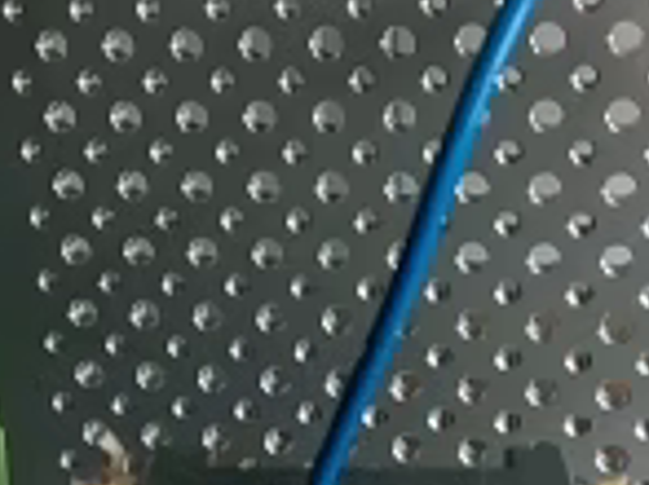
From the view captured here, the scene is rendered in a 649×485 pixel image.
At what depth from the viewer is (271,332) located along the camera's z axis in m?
0.40

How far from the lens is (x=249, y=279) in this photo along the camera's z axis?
393 mm

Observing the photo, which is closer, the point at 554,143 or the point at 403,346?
the point at 554,143

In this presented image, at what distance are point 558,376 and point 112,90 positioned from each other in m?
0.15

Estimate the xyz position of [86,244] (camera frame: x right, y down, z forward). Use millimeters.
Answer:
(-71, 1, 400)

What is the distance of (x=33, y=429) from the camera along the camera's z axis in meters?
0.42

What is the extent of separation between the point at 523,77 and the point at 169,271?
118 mm

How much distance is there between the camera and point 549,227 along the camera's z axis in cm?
36.8

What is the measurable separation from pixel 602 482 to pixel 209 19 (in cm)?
17.5

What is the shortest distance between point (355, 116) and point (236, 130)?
3.5cm

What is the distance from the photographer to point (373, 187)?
37.6 cm

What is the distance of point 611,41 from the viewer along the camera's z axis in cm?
35.2

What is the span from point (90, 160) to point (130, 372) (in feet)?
0.22

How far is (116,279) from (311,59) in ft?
0.30

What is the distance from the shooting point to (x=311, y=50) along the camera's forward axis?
0.37m

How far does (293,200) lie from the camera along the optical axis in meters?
0.38

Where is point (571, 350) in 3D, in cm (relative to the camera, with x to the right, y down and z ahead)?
(7.1, 3.1, 37.7)

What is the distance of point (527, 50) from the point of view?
1.171 feet

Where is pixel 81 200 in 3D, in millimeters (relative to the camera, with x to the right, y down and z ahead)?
(-72, -12, 396)

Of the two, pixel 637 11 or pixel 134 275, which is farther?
pixel 134 275
